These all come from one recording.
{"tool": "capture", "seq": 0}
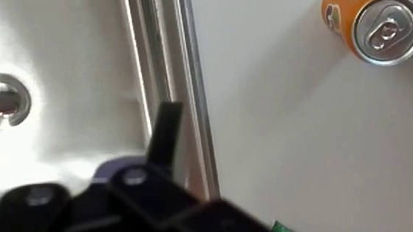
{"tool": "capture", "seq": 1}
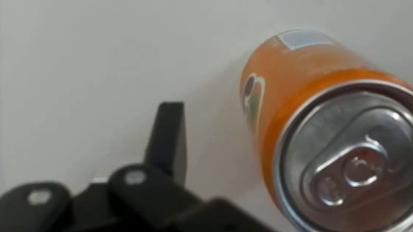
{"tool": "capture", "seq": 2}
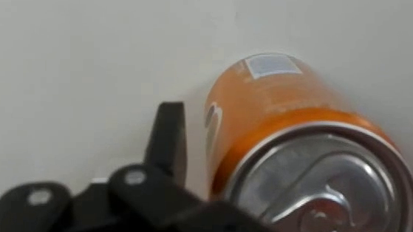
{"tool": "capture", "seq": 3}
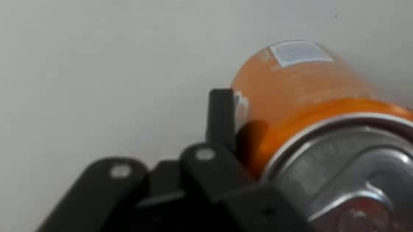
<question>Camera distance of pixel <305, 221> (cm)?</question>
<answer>9.4 centimeters</answer>
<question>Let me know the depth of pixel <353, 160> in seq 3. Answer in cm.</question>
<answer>12.9 centimeters</answer>
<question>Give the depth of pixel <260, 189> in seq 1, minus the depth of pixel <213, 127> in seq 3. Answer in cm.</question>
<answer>13.1 centimeters</answer>
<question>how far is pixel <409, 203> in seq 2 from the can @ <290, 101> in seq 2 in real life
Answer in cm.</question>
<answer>4.2 centimeters</answer>
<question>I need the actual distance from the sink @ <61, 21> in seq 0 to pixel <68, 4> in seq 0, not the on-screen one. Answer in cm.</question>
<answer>2.0 centimeters</answer>
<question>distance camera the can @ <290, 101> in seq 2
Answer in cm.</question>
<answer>15.5 centimeters</answer>
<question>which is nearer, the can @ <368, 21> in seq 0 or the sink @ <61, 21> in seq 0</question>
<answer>the can</answer>
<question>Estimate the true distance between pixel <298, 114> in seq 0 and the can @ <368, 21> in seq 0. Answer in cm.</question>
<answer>15.4 centimeters</answer>
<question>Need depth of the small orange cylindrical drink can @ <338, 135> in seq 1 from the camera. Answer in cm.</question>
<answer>15.4 centimeters</answer>
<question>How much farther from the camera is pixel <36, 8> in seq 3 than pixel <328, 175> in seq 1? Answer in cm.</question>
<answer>8.6 centimeters</answer>
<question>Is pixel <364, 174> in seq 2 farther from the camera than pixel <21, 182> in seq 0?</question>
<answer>nope</answer>
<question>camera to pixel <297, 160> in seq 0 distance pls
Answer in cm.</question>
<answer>53.3 centimeters</answer>
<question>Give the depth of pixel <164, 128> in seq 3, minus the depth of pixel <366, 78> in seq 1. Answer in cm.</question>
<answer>11.2 centimeters</answer>
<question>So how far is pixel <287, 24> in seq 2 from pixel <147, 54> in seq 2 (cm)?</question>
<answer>6.1 centimeters</answer>
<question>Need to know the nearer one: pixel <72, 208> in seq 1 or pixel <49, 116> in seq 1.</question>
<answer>pixel <72, 208> in seq 1</answer>
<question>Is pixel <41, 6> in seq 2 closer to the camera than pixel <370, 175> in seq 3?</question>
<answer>nope</answer>
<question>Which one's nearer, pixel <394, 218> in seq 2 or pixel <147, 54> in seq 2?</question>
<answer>pixel <394, 218> in seq 2</answer>
